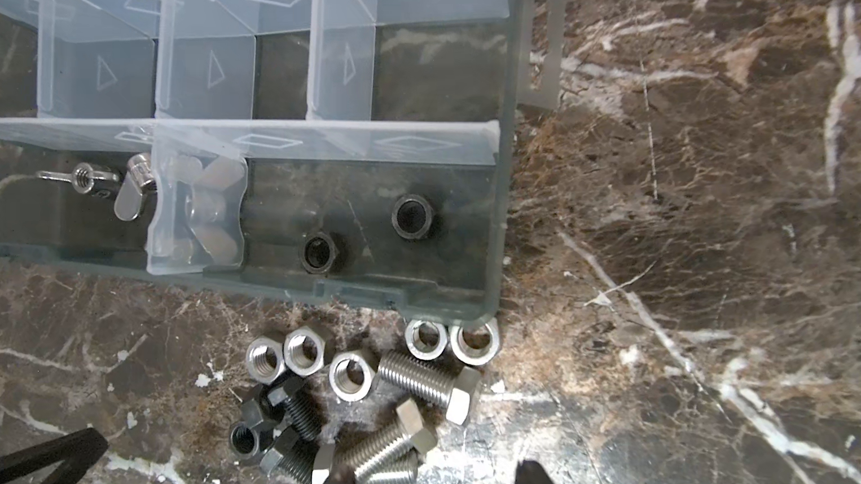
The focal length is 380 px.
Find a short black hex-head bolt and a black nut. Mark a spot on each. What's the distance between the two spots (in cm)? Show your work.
Short black hex-head bolt: at (288, 395), depth ≈ 19.7 cm
Black nut: at (262, 417), depth ≈ 19.8 cm
Offset in the image plane ≈ 1.8 cm
Depth offset = 19.8 − 19.7 = 0.1 cm
Straight-line distance = √(offset in the image plane² + depth offset²) = √(1.8² + 0.1²) = 1.8 cm
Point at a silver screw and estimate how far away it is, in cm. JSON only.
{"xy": [450, 391], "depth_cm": 17.3}
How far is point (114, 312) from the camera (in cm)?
24.7
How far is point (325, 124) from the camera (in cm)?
14.2
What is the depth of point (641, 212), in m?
0.171
